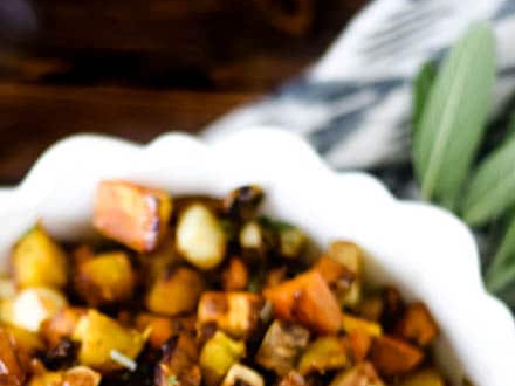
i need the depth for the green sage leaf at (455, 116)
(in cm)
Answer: 64.3 cm
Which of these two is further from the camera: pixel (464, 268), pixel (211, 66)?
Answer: Pixel (211, 66)
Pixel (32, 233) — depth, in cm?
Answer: 62.9 cm
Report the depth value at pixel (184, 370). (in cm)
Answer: 58.9 cm
